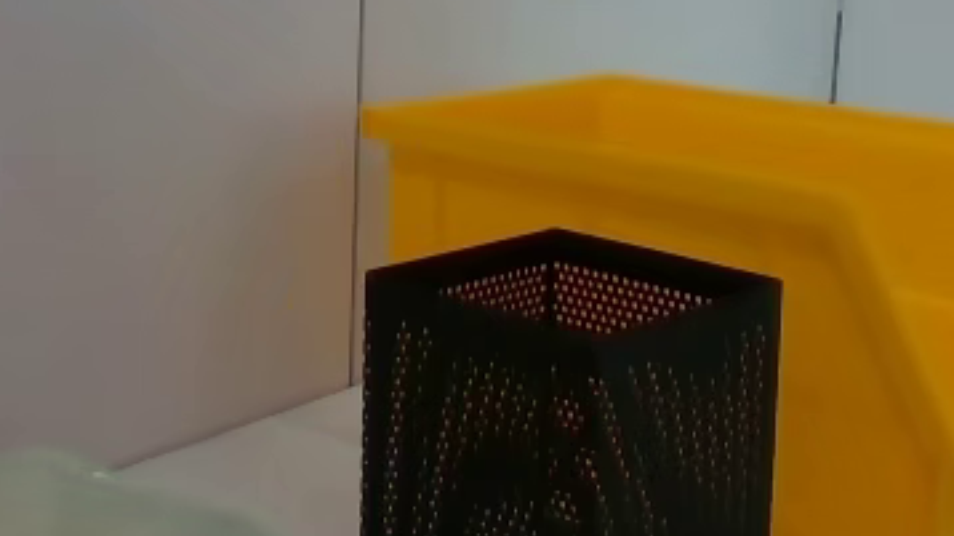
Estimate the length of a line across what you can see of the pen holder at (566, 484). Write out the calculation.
Physical size ≈ 9.5 cm
Edges: (364, 480), (771, 488)
Size in pixels = √((771 - 364)² + (488 - 480)²) = 407 px
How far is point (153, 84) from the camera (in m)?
0.526
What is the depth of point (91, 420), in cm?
52.3
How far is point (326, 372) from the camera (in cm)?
61.0
